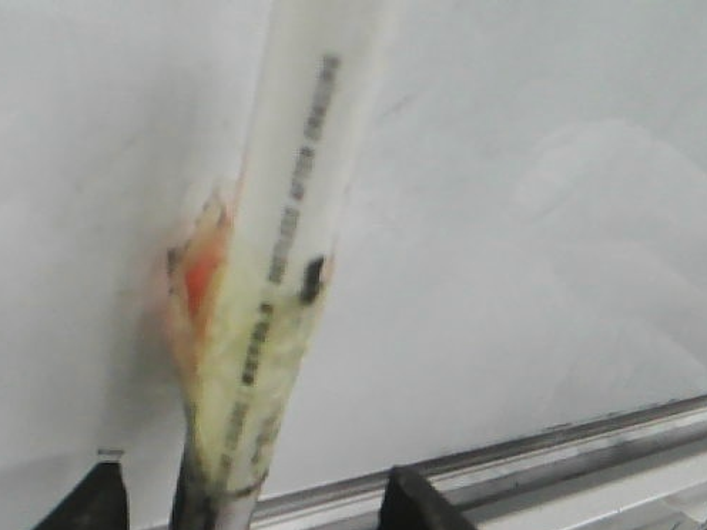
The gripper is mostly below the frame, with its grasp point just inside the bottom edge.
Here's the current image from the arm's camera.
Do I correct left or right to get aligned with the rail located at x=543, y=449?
right

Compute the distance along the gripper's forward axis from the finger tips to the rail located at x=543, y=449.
3.7 in

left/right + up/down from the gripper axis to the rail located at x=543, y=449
right: 3.6 in / down: 1.8 in

